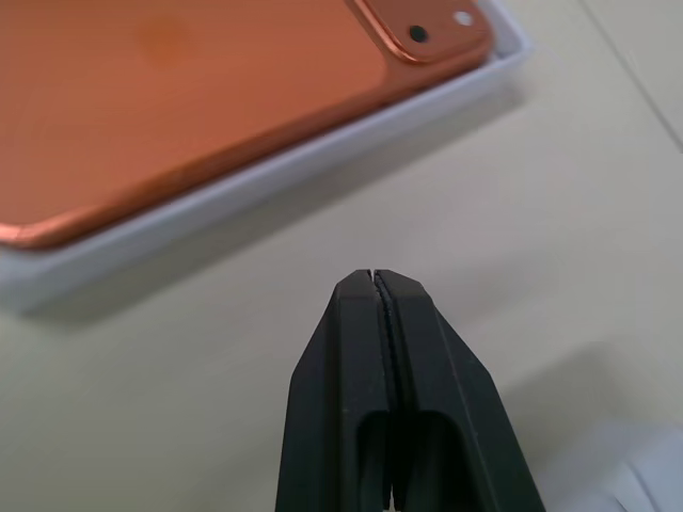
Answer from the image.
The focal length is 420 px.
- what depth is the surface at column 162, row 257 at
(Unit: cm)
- I'd say 11.6cm.
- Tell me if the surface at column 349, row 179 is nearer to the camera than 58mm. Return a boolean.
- False
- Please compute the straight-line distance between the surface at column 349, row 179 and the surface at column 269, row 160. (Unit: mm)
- Close to 27mm.
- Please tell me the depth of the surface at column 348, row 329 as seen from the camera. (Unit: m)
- Roughly 0.069m from the viewpoint.
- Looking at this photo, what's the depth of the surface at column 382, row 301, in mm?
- Roughly 79mm.
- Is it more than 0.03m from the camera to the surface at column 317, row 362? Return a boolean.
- True
